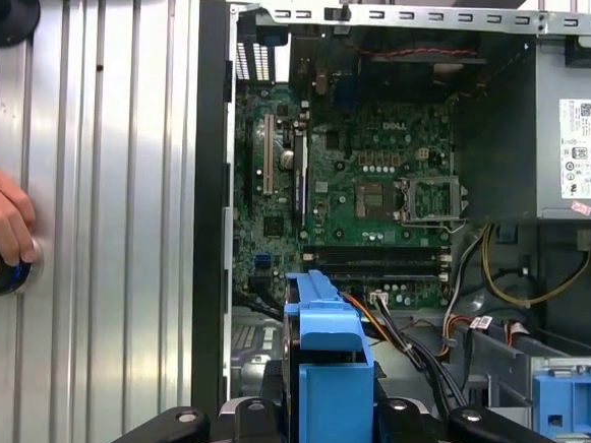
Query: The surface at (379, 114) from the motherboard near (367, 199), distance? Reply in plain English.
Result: About 9.7 cm, straight-line.
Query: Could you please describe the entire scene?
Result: An open computer case containing a green circuit board, cables and a metal power supply rests beside a ribbed, silver-coloured metal surface. A blue and black gripper extends into the view from the bottom edge. Part of a person's hand is visible at the left edge, next to a dark rounded object.
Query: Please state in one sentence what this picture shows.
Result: The picture shows an open desktop computer case with its internal components exposed, viewed from above with a blue and black gripper in the foreground.
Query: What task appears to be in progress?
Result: A gripper appears to be working inside an open desktop computer, possibly to assemble or disassemble it.
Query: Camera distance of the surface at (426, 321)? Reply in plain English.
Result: Roughly 44.9 cm.
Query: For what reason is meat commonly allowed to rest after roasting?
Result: Resting helps the meat retain its juices when it is carved.
